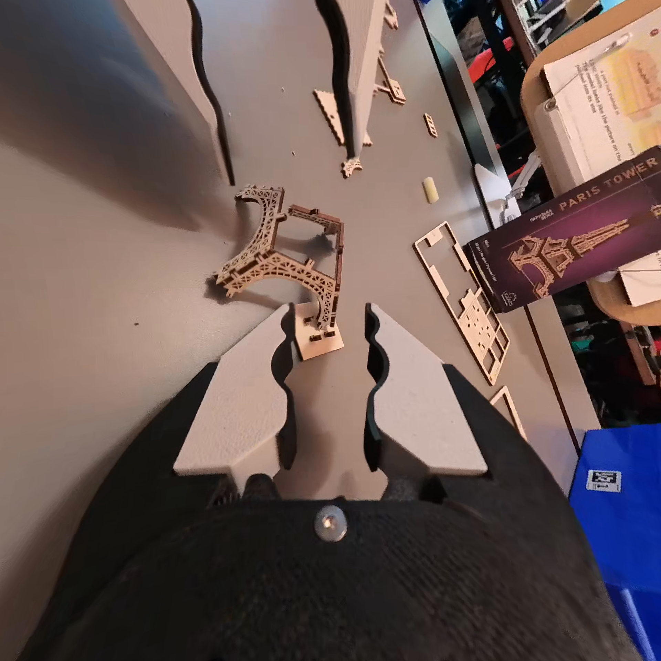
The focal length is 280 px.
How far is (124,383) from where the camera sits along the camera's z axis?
10.5cm

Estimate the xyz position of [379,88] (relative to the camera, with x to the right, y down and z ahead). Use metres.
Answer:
(0.052, -0.257, 0.294)

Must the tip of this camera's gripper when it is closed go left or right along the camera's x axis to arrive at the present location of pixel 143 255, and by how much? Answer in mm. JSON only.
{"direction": "left", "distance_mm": 81}

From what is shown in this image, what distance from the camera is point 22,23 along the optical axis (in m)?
0.114

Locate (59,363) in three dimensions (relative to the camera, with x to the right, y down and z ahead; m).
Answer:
(-0.094, 0.011, 0.096)

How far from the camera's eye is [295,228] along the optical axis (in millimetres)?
177

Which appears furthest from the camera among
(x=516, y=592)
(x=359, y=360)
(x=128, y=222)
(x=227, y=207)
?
(x=359, y=360)

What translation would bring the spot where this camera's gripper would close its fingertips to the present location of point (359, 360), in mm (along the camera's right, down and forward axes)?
(19, 34, 30)

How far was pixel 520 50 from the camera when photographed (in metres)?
1.304

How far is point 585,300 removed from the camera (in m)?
1.371

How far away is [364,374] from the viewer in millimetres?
182

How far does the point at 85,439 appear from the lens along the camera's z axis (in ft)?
0.312

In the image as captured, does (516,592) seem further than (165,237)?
No

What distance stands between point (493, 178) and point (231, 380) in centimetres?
56.2

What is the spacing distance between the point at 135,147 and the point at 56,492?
0.471 ft

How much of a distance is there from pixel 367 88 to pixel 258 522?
0.470 feet

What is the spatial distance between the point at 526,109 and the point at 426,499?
45.7 cm

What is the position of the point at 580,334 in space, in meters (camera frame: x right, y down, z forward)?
(2.084, 0.036, 2.310)

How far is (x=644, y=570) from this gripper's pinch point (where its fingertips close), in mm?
337

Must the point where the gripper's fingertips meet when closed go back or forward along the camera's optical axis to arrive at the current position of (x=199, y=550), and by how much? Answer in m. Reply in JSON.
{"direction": "back", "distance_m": 0.107}

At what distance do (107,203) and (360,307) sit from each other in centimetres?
14.5

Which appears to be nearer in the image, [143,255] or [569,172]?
[143,255]

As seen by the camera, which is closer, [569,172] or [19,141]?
[19,141]

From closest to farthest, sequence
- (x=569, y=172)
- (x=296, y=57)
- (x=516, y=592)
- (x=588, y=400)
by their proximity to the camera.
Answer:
(x=516, y=592)
(x=296, y=57)
(x=569, y=172)
(x=588, y=400)

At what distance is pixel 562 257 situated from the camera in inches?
11.59

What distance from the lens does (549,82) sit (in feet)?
1.008

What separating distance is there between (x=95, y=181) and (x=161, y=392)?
0.092 metres
